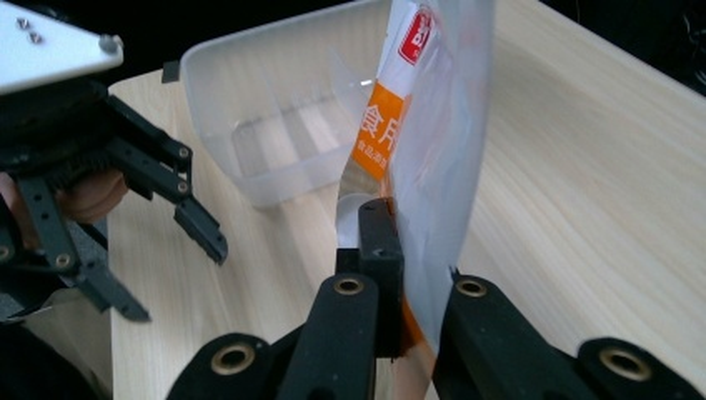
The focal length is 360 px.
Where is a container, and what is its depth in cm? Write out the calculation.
Location: (278, 79)
Edges: (279, 22), (323, 183)
Apparent size = √((323 − 279)² + (183 − 22)²) = 167 px
Real size ≈ 16.4 cm
Distance = focal length × real size / apparent size = 360 × 16.4 / 167 = 35.4 cm
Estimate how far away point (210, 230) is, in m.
0.20
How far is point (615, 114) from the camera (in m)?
0.37
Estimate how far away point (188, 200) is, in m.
0.20
